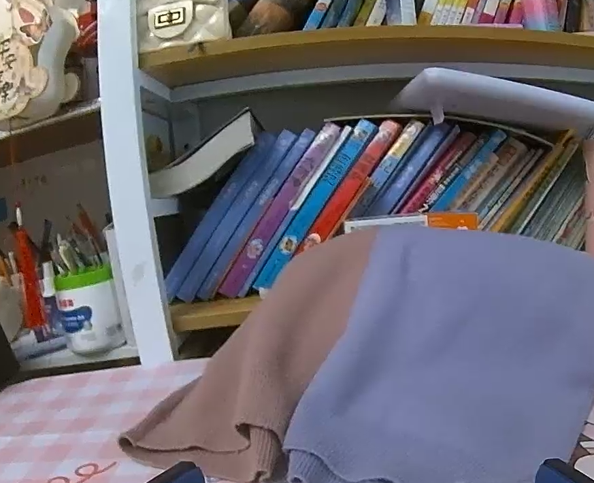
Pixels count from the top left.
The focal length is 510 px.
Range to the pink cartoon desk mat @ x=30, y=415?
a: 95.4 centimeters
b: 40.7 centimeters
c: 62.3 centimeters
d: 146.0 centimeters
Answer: b
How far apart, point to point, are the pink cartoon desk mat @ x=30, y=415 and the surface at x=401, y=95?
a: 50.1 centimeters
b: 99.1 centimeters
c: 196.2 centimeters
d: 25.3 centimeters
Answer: a
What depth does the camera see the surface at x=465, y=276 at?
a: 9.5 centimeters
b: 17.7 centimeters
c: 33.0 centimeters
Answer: c
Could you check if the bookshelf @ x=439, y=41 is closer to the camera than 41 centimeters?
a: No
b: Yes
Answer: a
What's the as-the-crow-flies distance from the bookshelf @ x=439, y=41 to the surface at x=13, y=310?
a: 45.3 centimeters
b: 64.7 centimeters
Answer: b
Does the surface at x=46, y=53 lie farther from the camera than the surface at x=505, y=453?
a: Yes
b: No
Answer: a
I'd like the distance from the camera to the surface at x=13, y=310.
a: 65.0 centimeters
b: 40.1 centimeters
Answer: a
